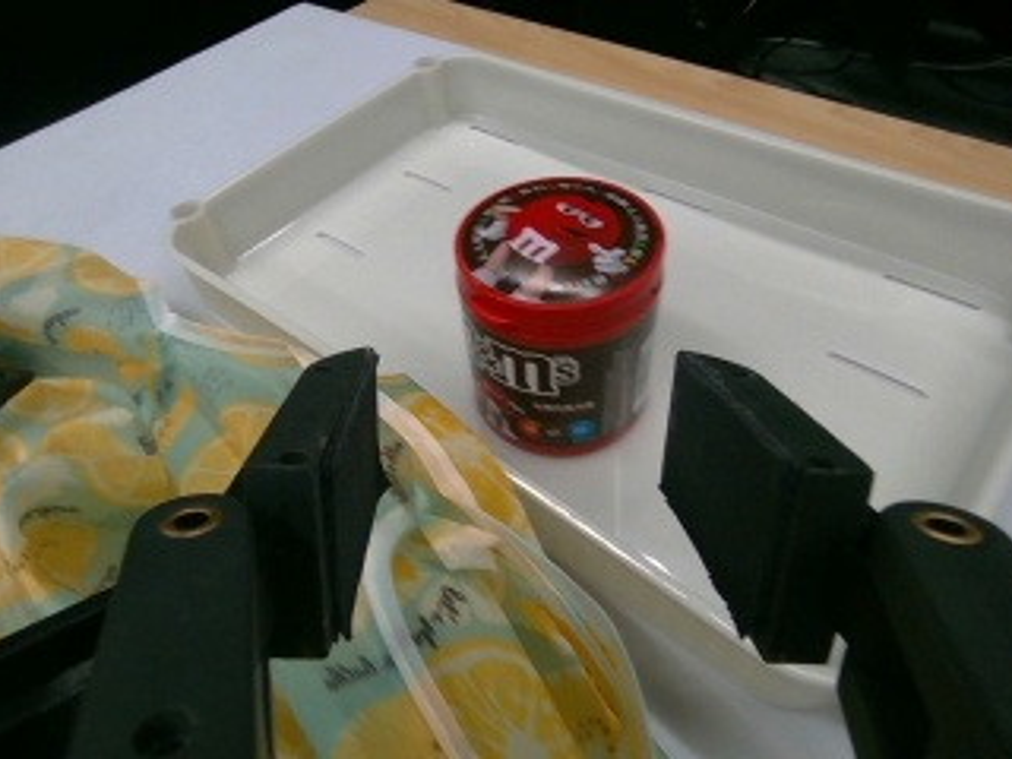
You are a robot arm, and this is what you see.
the can width across: 56 millimeters
the can z distance from camera: 191 millimeters
longest side of the can: 92 millimeters
